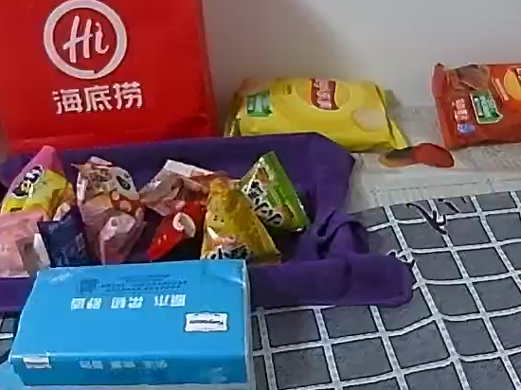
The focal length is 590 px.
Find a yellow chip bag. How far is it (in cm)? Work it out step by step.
Location: (348, 114)
Opposite edges: (234, 105), (391, 118)
Size in the image = sqrt((391 - 234)**2 + (118 - 105)**2) = 158 px
True size ~ 17.0 cm
Distance from the camera = focal length * true size / size in the image = 590 * 17.0 / 158 = 63.5 cm
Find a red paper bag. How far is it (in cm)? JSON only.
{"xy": [84, 7], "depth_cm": 51.1}
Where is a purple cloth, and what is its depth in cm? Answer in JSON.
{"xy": [327, 263], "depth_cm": 42.5}
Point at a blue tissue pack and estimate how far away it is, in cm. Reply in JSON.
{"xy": [158, 331], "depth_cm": 35.5}
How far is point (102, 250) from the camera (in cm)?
47.2
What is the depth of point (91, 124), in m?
0.59
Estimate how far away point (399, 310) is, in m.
0.43
